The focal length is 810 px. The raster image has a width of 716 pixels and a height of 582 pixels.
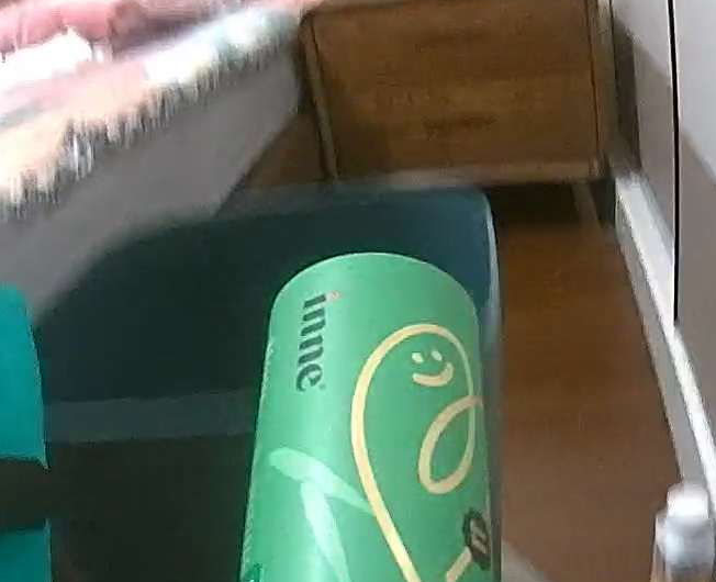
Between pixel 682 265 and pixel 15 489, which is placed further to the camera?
pixel 682 265

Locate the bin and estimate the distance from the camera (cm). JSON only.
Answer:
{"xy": [167, 353], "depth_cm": 47.4}

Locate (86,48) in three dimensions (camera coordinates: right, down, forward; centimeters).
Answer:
(-34.3, -32.1, 98.2)

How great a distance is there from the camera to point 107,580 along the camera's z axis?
1.068ft

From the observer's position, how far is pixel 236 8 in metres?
1.258

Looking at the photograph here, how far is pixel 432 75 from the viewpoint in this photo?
1.303 metres

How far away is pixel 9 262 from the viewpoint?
0.568 metres

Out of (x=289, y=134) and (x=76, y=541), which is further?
(x=289, y=134)

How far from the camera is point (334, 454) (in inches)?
5.03

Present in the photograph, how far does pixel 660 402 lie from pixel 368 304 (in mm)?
891

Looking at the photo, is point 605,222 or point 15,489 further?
point 605,222

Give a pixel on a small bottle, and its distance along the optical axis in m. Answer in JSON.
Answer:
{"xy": [685, 561], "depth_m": 0.613}

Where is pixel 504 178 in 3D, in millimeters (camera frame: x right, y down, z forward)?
(244, -194, 1360)

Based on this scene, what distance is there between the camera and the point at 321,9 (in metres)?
1.287

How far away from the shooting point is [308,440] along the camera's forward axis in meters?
0.131

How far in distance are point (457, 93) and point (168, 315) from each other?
947 millimetres

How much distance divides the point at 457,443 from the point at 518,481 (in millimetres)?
778

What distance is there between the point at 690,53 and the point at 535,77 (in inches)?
22.31

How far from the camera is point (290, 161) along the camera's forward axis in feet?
4.036
